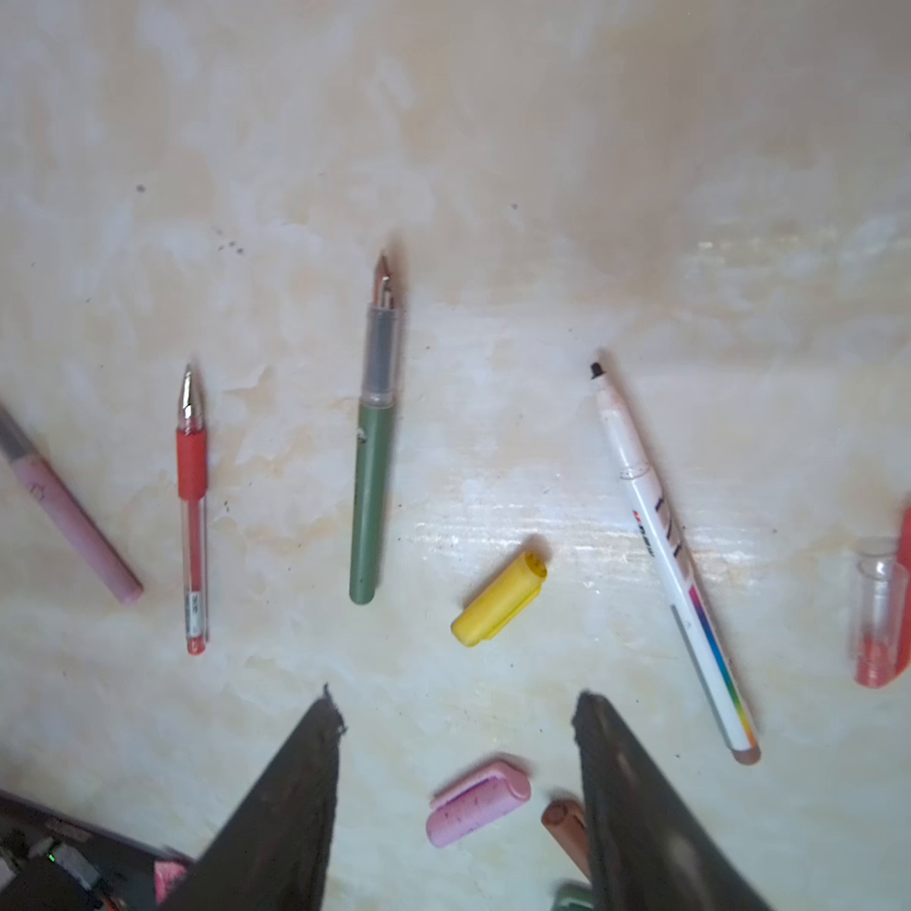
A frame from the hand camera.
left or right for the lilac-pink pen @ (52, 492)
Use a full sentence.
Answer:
Aligning the TCP with the lilac-pink pen @ (52, 492) requires a shift to the left.
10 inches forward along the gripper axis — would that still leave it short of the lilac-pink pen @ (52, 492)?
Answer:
nope
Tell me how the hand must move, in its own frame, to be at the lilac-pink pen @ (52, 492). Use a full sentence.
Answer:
The fingertips will meet the lilac-pink pen @ (52, 492) after a gripper-frame move of 7.6 inches left, 1.9 inches down and 5.8 inches forward.
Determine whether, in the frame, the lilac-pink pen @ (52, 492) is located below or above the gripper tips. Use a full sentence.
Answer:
The lilac-pink pen @ (52, 492) appears above the gripper tips in the frame.
